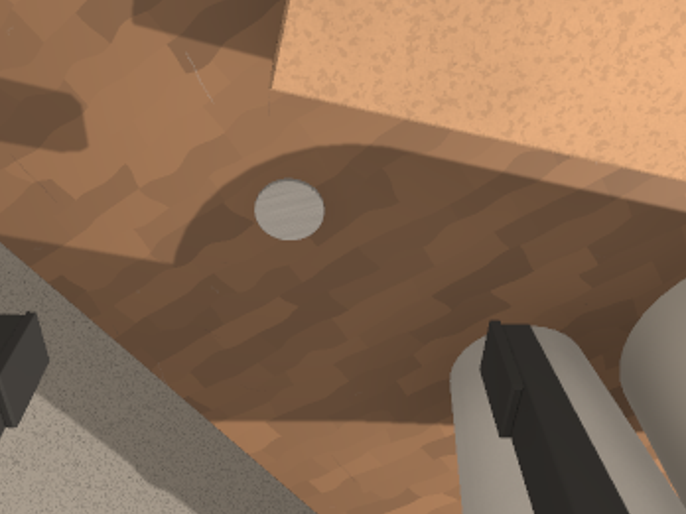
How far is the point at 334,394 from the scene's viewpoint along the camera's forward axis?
233 millimetres

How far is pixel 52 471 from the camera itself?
1.761 feet

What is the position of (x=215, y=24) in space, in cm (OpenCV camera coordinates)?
(-3.2, -5.8, 15.5)

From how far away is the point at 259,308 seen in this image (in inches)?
8.21

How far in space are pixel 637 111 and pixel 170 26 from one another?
0.371 ft

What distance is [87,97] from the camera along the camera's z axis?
0.165 m

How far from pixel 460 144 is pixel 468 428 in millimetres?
85

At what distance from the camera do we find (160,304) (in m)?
0.206

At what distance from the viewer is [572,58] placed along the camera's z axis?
0.466ft

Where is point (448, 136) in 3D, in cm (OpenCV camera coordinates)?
(2.8, -3.3, 17.5)

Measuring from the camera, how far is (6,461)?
50.4 cm

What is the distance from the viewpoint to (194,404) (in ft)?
0.768
